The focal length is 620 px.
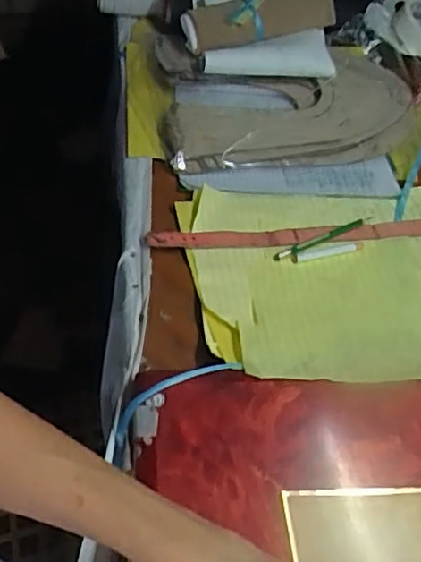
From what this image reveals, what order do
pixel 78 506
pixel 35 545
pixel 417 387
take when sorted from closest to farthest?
1. pixel 78 506
2. pixel 417 387
3. pixel 35 545

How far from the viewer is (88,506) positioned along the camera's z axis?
0.337 m

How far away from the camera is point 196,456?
458 millimetres

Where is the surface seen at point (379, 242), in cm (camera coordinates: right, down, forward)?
(17.7, -4.1, 66.3)

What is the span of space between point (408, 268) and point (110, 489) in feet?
1.361

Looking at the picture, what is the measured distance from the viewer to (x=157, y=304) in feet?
1.858

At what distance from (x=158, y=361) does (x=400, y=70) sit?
56.7 centimetres

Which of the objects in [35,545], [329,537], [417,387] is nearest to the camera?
[329,537]

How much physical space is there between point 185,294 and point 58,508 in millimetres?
270

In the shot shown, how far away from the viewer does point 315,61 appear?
773mm

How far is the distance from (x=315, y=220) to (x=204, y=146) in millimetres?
158

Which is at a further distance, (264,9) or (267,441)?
(264,9)

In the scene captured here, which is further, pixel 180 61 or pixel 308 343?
pixel 180 61

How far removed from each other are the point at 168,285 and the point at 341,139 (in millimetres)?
306

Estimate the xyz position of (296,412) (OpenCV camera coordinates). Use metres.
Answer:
(0.065, 0.099, 0.485)

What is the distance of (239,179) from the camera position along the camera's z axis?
27.05 inches

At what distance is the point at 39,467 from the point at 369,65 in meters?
0.708

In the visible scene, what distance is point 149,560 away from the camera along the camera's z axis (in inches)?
12.97

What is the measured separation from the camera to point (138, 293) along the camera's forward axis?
0.571 m

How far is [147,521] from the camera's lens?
337mm

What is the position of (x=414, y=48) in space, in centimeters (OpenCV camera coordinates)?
(28.0, -32.0, 85.5)

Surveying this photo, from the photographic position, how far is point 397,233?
0.677 meters

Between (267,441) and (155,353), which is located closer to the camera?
(267,441)
